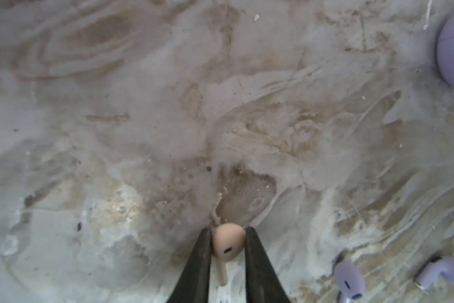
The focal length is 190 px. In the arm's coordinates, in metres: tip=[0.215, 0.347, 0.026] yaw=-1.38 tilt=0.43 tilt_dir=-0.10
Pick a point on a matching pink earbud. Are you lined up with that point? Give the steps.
Matching pink earbud: pixel (227, 243)
Going straight down, the gripper lands at: (226, 236)
Gap right in the picture ≈ 0.000 m
Gap up in the picture ≈ -0.003 m
Picture right, in the arm's axes = (cos(yaw), sin(yaw)) = (cos(-1.38), sin(-1.38)) = (0.190, -0.982)
Picture up, in the arm's axes = (-sin(yaw), cos(yaw)) = (0.982, 0.190)
Move = gap right · picture right + gap up · picture up = 0.000 · (0.190, -0.982) + (-0.003) · (0.982, 0.190) = (-0.003, -0.001) m
Target = tip + move = (0.215, 0.347) + (-0.003, -0.001) = (0.212, 0.346) m
Length of the move = √((-0.003)² + (-0.001)²) = 0.003 m
Lined up (within 0.02 m)? 0.003 < 0.02, so yes
